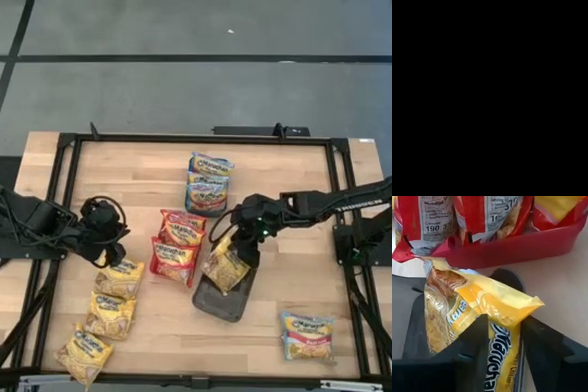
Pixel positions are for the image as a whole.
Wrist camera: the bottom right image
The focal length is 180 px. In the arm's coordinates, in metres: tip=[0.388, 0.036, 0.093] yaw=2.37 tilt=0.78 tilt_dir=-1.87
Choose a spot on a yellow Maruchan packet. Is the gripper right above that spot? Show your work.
Yellow Maruchan packet: at (476, 299)
Going straight down, the gripper lands at: (507, 323)
Error right in the image: about -0.017 m
Error up in the image: about 0.015 m
Image right, in the arm's axes = (cos(yaw), sin(yaw)) = (cos(2.37), sin(2.37)) = (-0.717, 0.697)
Image up, in the arm's axes = (-sin(yaw), cos(yaw)) = (-0.697, -0.717)
Move = error right * image right + error up * image up = -0.017 * (-0.717, 0.697) + 0.015 * (-0.697, -0.717) = (0.002, -0.023) m
New position = tip + move = (0.388, 0.036) + (0.002, -0.023) = (0.390, 0.013) m
Length of the move = sqrt(0.002^2 + (-0.023)^2) = 0.023 m
Lined up (within 0.02 m)? 0.023 >= 0.02, so no
